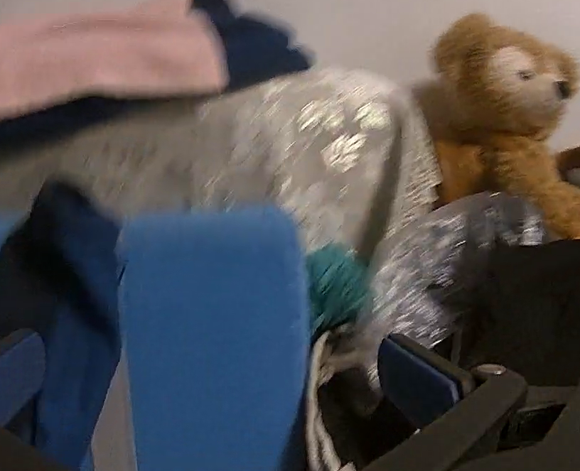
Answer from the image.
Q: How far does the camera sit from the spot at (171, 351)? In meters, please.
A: 0.43 m
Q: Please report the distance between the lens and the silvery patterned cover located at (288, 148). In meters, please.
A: 0.57 m
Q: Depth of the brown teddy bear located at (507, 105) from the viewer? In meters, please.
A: 0.63 m
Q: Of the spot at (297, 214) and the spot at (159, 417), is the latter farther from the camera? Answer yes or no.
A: no
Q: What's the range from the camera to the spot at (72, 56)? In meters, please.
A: 0.47 m
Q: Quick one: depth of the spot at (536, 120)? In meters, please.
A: 0.63 m
